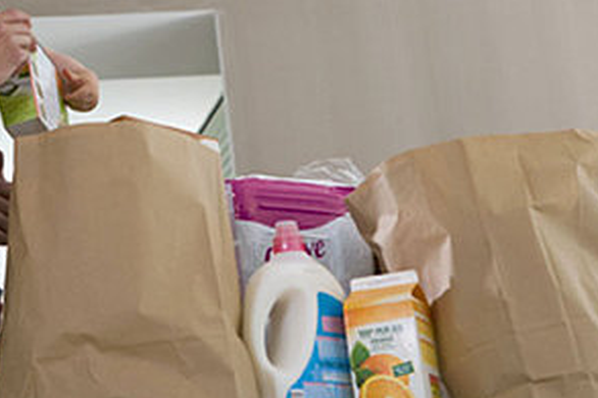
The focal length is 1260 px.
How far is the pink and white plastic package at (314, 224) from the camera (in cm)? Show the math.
Edge pixels: (235, 254), (374, 254)
True size: about 15.2 cm
Apparent size = 374 - 235 = 139 px
Depth = focal length * true size / apparent size = 1260 * 15.2 / 139 = 137.8 cm
